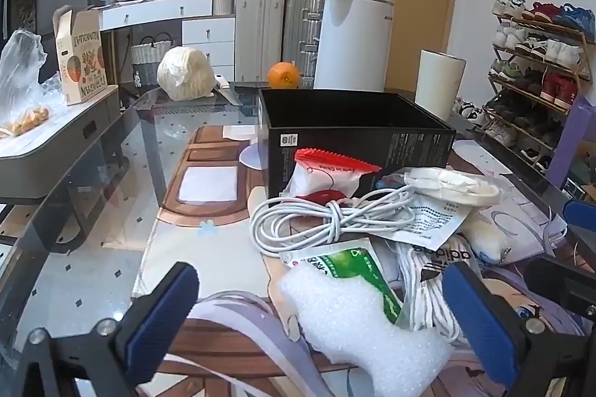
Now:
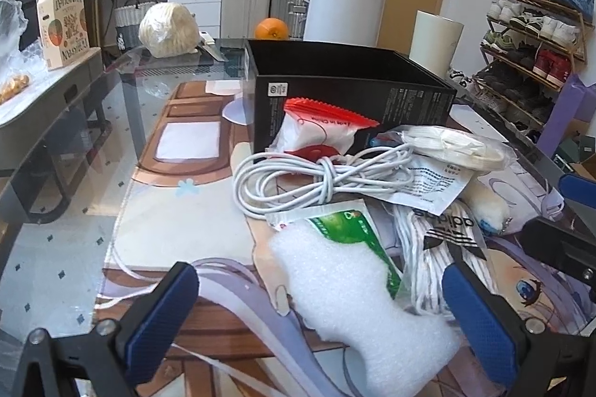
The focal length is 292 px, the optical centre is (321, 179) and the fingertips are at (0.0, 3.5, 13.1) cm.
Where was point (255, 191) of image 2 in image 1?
[270, 232]
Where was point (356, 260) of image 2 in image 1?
[356, 291]
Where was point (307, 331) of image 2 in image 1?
[315, 354]
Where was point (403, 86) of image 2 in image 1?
[404, 131]
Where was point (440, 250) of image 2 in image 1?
[436, 281]
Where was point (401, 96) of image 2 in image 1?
[402, 140]
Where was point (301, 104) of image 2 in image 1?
[309, 154]
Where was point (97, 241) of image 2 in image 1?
[116, 273]
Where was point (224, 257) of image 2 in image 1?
[242, 290]
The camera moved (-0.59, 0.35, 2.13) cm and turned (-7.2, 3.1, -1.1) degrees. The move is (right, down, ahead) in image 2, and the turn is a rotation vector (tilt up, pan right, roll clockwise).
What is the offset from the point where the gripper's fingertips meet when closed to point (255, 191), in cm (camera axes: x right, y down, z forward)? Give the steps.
In image 1: (270, 232)
Lens distortion: small
Without the rotation = (270, 232) rotated by (7.2, -3.1, 1.1) degrees = (254, 194)
Shift in y = 194 - 191 = 3 px, too small to triangulate
Estimated depth ≈ 18.4 cm
Right of the camera = (x - centre x) · depth / focal length = (255 - 321) · 18.4 / 292 = -4.2 cm
Down from the camera = (y - centre y) · depth / focal length = (191 - 179) · 18.4 / 292 = 0.8 cm
From the fingertips = (right, down, depth) - fingertips = (-4.2, 0.8, 18.4) - (0.0, 3.5, 13.1) = (-4.2, -2.7, 5.3) cm
Is that point where the fingertips would close? no
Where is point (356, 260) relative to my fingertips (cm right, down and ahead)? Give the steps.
In image 1: (356, 291)
Lens distortion: too large to triangulate
Estimated depth ≈ 12.0 cm
Right of the camera = (x - centre x) · depth / focal length = (356 - 321) · 12.0 / 292 = 1.4 cm
Down from the camera = (y - centre y) · depth / focal length = (260 - 179) · 12.0 / 292 = 3.3 cm
From the fingertips = (right, down, depth) - fingertips = (1.4, 3.3, 12.0) - (0.0, 3.5, 13.1) = (1.4, -0.2, -1.1) cm
Is that point where the fingertips would close? yes
